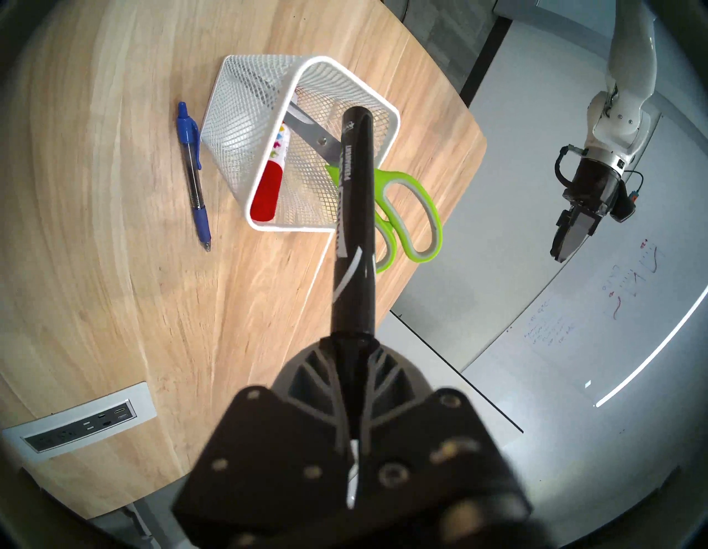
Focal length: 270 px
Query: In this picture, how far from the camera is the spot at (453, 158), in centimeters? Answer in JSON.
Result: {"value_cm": 55.1}
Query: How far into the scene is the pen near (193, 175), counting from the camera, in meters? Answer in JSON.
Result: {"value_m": 0.204}
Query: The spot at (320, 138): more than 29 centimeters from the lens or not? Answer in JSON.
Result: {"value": false}
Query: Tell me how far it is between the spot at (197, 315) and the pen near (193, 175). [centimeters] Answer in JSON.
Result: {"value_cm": 18.4}
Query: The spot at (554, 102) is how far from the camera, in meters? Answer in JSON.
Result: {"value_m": 1.417}
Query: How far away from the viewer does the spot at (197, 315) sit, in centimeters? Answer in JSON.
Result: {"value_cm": 31.6}
